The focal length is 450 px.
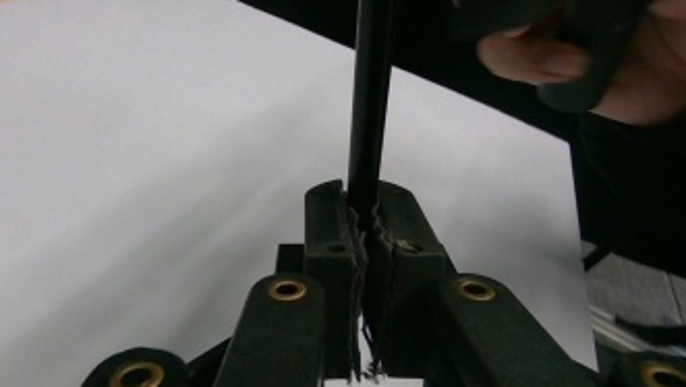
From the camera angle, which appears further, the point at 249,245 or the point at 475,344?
the point at 249,245

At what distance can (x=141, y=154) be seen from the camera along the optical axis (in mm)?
265

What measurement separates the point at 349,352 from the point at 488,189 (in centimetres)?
30.0

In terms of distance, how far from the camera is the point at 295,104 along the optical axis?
374mm

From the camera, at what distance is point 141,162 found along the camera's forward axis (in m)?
0.260

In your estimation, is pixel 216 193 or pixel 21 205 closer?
pixel 21 205

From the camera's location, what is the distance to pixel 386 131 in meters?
0.385

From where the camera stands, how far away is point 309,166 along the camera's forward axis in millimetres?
309

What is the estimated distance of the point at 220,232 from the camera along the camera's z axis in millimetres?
236

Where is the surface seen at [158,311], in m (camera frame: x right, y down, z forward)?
(-0.080, 0.051, 0.188)

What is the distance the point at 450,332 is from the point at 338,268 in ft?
0.071

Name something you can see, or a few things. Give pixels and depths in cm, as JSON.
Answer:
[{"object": "thin black pen", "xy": [372, 90], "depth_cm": 8.7}]

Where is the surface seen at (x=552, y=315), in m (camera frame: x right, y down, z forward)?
(0.120, 0.071, 0.266)

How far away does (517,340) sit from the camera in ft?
0.209

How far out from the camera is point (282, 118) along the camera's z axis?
0.348 meters

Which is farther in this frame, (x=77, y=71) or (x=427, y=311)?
(x=77, y=71)

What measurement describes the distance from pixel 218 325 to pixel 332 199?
0.380 ft

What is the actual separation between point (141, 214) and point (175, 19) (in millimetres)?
284
